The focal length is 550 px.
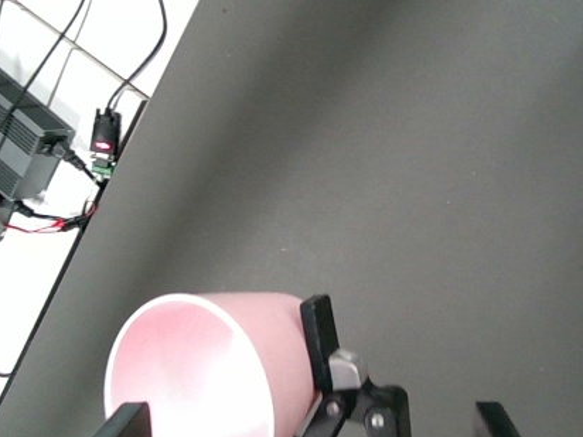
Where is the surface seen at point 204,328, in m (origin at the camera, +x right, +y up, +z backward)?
(-0.040, -0.052, -0.261)

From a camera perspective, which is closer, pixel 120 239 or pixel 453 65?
pixel 453 65

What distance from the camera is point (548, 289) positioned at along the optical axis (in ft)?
1.916

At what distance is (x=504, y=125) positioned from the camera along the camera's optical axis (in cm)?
56.4

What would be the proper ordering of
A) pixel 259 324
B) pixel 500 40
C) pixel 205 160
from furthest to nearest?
pixel 205 160, pixel 500 40, pixel 259 324

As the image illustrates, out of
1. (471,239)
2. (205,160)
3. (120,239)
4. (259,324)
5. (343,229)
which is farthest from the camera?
(120,239)

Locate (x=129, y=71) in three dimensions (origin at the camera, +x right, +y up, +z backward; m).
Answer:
(-0.202, 0.185, -0.709)

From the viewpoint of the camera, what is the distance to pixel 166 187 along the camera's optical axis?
0.721 metres

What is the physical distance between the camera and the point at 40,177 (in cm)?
76.0

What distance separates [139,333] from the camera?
0.241 m

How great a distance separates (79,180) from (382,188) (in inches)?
16.34

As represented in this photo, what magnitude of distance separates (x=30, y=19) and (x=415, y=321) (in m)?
0.625

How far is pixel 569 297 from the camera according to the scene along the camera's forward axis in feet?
1.896

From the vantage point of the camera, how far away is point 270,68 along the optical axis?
0.639 metres

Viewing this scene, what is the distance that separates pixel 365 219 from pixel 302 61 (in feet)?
0.640

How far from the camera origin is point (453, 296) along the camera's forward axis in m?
0.623

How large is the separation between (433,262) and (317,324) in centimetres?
40.8

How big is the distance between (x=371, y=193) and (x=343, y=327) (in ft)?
0.575

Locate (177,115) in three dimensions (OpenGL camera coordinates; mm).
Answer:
(-139, 127, -693)

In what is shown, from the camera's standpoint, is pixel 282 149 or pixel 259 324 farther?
pixel 282 149

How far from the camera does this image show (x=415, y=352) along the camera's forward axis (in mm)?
655

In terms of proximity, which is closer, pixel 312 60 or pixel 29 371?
pixel 312 60

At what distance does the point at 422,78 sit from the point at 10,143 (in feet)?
1.696
